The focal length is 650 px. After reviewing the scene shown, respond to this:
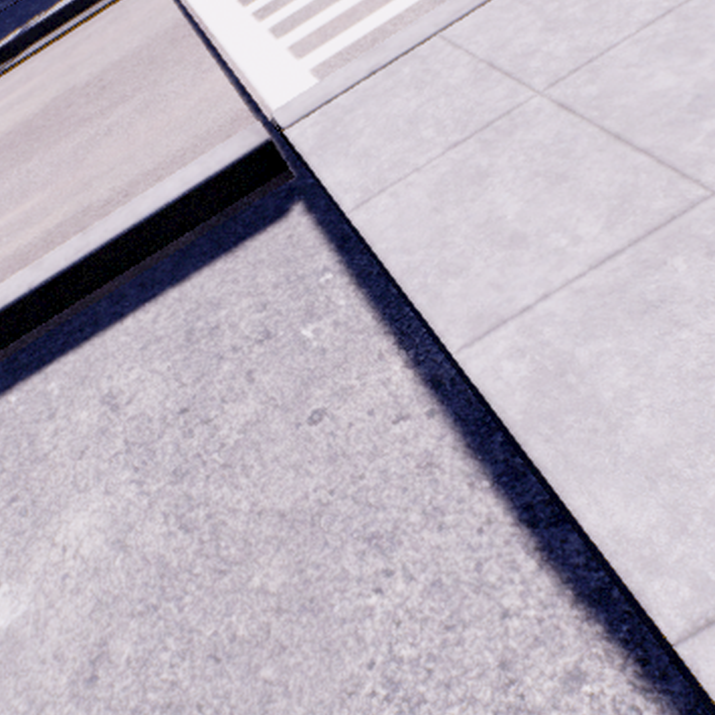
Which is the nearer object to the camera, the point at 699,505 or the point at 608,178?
the point at 699,505

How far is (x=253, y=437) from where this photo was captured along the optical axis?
11.4ft

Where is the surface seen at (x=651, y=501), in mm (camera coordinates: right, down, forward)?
(898, 434, 2044)

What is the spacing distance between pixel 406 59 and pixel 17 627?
4102mm

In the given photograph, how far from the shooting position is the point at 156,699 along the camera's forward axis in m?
2.64

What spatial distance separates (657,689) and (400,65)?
3796mm

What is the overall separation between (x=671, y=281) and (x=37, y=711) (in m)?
3.22

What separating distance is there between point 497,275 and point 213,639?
197cm

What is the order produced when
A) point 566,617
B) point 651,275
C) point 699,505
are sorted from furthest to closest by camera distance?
point 651,275 → point 566,617 → point 699,505

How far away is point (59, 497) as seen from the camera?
3.78m

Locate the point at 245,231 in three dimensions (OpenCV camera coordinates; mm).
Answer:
(-833, -947, 4699)

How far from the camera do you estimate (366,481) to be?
3.02 meters

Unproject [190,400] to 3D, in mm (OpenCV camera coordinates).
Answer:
(-996, 245, 3836)

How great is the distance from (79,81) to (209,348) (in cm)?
576

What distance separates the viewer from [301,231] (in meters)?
4.42

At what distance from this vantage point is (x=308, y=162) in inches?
158

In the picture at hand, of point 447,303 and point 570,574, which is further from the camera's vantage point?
point 447,303

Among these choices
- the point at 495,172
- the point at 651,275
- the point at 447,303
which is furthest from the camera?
the point at 495,172

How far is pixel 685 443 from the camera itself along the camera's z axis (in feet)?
6.90

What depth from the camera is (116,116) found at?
664 cm

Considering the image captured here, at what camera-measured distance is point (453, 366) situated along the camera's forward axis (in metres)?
2.91

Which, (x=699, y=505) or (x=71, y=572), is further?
(x=71, y=572)

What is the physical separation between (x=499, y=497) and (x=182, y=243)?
9.96 feet
